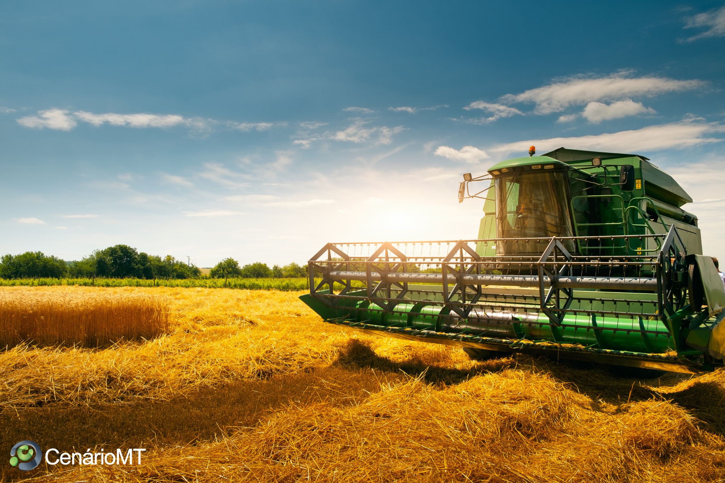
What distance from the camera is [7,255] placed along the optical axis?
6012 cm

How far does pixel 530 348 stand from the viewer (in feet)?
15.8

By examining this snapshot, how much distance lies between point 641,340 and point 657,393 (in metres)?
0.66

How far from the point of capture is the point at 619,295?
523 centimetres

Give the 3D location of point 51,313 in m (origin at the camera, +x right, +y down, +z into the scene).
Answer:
(-5.86, 1.36, 7.78)

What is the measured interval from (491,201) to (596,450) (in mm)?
5609

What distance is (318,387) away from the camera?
4805mm

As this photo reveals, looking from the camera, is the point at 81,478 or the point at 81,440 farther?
the point at 81,440

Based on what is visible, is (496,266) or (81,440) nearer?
(81,440)

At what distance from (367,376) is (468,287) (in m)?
1.96

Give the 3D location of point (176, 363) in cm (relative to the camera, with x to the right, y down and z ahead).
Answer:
(-263, 173, 582)

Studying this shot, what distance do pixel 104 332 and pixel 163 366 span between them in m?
3.19

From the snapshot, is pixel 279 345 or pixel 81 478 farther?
pixel 279 345

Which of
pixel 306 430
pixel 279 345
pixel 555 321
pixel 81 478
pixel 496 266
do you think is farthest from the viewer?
pixel 279 345

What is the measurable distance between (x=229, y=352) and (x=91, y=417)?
206 centimetres

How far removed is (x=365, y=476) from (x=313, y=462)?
1.43ft

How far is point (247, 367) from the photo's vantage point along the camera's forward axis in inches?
224

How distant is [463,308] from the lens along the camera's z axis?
5.03m

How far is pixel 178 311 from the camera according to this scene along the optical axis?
12062mm

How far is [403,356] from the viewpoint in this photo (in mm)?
6168

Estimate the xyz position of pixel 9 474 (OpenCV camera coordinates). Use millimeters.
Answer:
(-2580, 1703, 3018)

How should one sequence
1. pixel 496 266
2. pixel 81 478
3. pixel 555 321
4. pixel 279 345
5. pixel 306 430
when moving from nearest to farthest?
pixel 81 478 → pixel 306 430 → pixel 555 321 → pixel 496 266 → pixel 279 345

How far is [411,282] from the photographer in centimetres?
595
